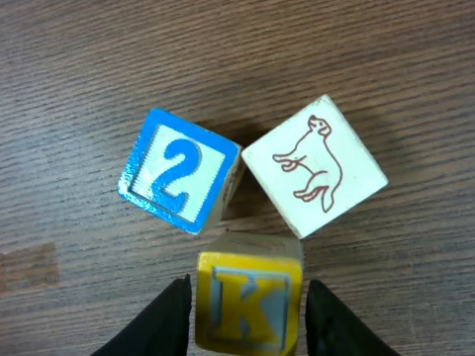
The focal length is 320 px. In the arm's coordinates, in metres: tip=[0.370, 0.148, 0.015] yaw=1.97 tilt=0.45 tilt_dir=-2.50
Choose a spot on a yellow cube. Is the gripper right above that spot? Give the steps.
Yellow cube: at (249, 263)
Spot straight below the gripper: (247, 294)
Gap right in the picture ≈ 0.002 m
Gap up in the picture ≈ 0.011 m
Picture right, in the arm's axes = (cos(yaw), sin(yaw)) = (cos(1.97), sin(1.97)) = (-0.389, 0.921)
Picture up, in the arm's axes = (-sin(yaw), cos(yaw)) = (-0.921, -0.389)
Move = gap right * picture right + gap up * picture up = 0.002 * (-0.389, 0.921) + 0.011 * (-0.921, -0.389) = (-0.011, -0.002) m
Goal = tip + move = (0.370, 0.148) + (-0.011, -0.002) = (0.359, 0.146) m
Length of the move = sqrt((-0.011)^2 + (-0.002)^2) = 0.011 m
Lined up (within 0.02 m)? 0.011 < 0.02, so yes
